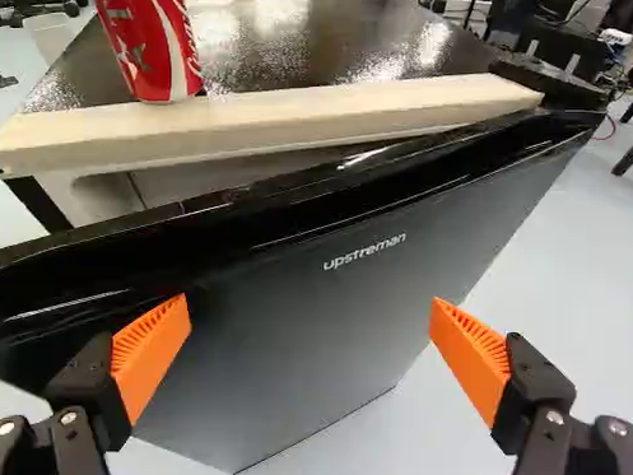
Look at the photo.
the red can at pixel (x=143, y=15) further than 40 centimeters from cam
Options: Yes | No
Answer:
No
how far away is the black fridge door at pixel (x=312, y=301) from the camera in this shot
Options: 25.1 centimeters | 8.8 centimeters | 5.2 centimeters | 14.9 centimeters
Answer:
25.1 centimeters
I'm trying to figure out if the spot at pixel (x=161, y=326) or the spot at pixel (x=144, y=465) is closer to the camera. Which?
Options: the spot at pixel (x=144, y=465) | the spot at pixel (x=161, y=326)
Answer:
the spot at pixel (x=161, y=326)
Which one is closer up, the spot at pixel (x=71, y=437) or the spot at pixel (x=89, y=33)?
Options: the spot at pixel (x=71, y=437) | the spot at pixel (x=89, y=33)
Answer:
the spot at pixel (x=71, y=437)
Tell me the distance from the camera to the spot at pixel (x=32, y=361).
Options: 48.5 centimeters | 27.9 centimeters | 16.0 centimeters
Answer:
16.0 centimeters
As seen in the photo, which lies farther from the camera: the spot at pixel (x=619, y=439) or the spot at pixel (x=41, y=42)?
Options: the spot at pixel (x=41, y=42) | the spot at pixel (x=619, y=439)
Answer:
the spot at pixel (x=41, y=42)
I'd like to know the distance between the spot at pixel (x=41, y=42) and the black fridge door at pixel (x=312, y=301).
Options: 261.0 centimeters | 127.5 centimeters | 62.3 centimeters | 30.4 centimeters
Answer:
261.0 centimeters
